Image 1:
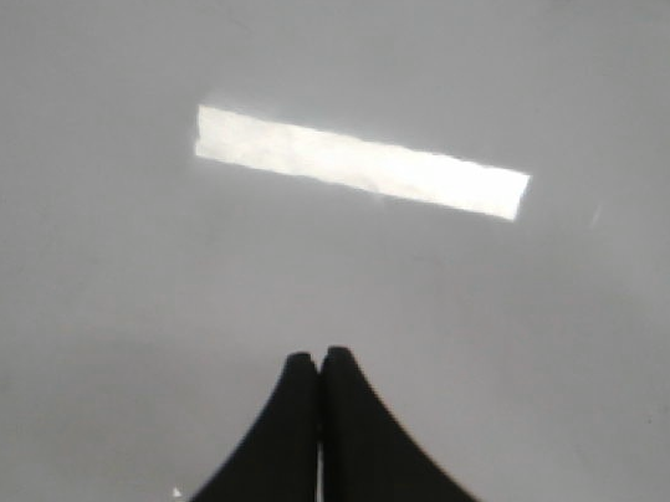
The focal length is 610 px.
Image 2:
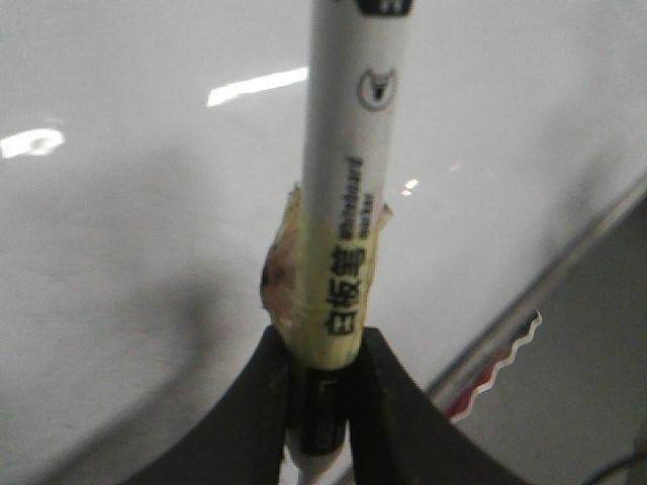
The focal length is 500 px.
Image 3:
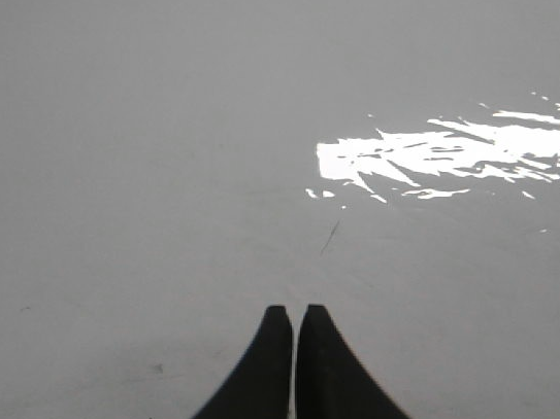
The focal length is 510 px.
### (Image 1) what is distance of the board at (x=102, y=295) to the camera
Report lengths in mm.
approximately 212 mm

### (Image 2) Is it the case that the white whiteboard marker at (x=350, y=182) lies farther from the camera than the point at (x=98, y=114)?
no

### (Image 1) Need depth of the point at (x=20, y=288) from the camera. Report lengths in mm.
approximately 209 mm

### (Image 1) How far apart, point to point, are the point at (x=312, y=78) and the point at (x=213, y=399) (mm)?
approximately 134 mm

